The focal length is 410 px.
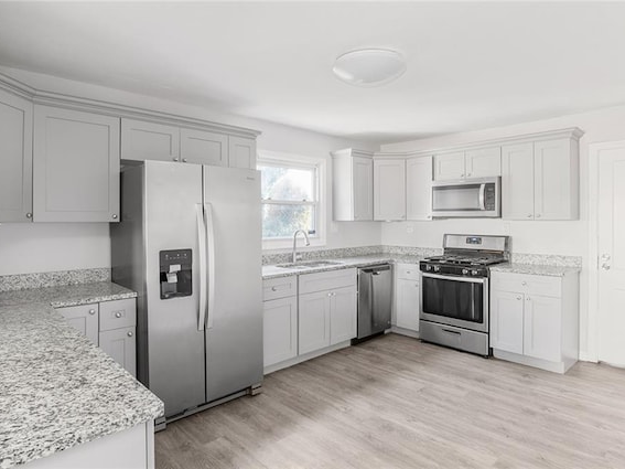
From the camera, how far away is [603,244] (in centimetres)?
385

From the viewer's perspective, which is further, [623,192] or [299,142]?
[299,142]

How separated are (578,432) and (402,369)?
142 cm

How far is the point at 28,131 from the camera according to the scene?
2.51 metres

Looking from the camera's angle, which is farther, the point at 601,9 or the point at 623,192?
the point at 623,192

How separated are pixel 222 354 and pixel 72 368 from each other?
5.61ft

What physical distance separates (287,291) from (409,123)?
222 centimetres

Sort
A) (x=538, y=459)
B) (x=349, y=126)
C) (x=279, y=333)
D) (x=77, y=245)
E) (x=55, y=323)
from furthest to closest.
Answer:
1. (x=349, y=126)
2. (x=279, y=333)
3. (x=77, y=245)
4. (x=538, y=459)
5. (x=55, y=323)

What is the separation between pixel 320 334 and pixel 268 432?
4.68 feet

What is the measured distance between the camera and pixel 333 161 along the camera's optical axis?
4.99 meters

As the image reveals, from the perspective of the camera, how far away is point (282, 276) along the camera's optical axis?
142 inches

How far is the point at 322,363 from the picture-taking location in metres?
3.91

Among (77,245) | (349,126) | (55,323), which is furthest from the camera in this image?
(349,126)

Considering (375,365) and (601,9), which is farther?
(375,365)

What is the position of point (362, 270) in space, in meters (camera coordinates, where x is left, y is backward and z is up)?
(-0.54, -4.41, -0.40)

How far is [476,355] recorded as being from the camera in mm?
4082

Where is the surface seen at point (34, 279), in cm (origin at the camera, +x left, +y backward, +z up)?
(194, -282, -32)

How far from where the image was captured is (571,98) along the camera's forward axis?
3477mm

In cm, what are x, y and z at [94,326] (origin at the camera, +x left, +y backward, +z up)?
(134, -248, -56)

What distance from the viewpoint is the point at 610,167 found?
3.80 metres

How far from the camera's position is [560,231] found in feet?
13.5

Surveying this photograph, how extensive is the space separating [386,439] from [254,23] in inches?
100

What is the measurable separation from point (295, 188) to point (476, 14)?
2845 mm
